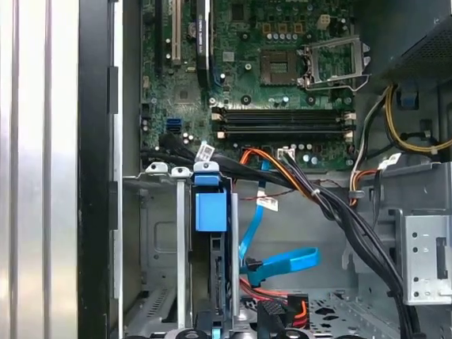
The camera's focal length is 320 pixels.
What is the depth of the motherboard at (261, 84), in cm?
35.8
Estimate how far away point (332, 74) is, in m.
0.361
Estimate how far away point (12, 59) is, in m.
0.380
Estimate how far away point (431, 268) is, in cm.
21.2
